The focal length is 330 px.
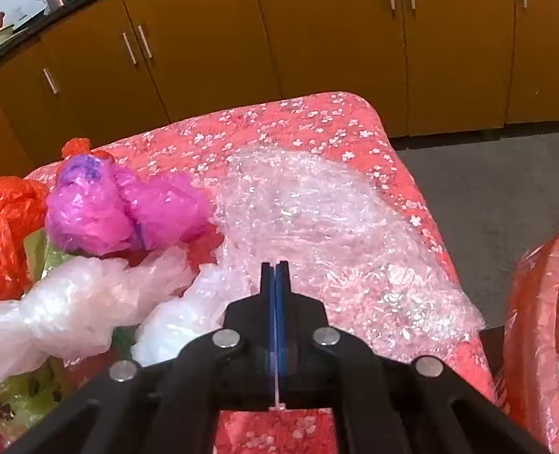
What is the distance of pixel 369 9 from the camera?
704mm

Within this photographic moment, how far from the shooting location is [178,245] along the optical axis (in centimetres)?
20.7

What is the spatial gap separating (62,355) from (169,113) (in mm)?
986

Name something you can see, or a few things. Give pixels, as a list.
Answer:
- twisted clear bag (50, 314)
- yellow-green bag (23, 395)

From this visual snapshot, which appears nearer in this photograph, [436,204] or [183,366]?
[183,366]

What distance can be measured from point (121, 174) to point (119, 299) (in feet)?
0.259

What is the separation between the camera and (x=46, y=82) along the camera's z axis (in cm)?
87.6

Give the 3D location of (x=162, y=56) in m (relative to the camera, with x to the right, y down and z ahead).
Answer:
(-0.345, -0.491, 0.828)

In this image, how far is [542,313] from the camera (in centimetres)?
14.2

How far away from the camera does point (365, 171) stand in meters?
0.261

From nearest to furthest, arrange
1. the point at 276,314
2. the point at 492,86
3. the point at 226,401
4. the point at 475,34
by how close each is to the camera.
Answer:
the point at 226,401 < the point at 276,314 < the point at 475,34 < the point at 492,86

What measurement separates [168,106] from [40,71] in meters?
0.530

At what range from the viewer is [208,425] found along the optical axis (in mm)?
55

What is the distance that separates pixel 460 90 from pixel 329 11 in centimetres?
47.0

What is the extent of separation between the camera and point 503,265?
692 millimetres

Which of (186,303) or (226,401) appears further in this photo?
(186,303)

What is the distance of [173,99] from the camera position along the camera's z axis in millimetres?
933

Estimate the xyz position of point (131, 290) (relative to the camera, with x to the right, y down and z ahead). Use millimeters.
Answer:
(-69, 31, 142)
